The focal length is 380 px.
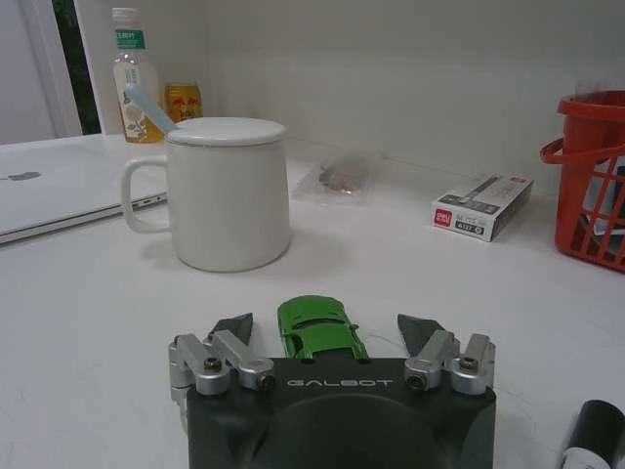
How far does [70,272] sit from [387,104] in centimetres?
45.8

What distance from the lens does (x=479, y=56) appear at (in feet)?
1.479

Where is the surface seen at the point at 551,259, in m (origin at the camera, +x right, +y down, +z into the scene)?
(0.193, 0.018, 0.303)

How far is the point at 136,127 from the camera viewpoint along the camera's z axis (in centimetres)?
64.3

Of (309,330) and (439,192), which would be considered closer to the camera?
(309,330)

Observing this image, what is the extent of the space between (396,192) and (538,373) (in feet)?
0.907

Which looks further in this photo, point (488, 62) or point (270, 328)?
point (488, 62)

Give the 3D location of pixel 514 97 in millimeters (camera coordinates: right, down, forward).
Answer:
(237, -162, 439)

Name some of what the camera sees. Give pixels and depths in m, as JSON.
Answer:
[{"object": "white mug", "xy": [226, 192], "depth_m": 0.252}, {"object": "black marker", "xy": [592, 436], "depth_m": 0.144}, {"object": "small white box", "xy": [482, 204], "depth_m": 0.347}, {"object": "tiny green toy car", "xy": [316, 328], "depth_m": 0.196}]

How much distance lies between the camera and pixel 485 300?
251 mm

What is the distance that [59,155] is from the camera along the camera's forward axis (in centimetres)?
51.4

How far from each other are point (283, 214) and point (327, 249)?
1.98 inches

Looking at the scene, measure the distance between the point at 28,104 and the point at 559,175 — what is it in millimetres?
2256

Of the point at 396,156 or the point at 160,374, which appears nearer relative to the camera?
the point at 160,374

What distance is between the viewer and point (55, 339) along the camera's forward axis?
0.688 ft

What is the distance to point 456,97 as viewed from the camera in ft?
1.589

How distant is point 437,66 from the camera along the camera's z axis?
1.607 ft

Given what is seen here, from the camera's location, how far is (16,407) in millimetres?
169
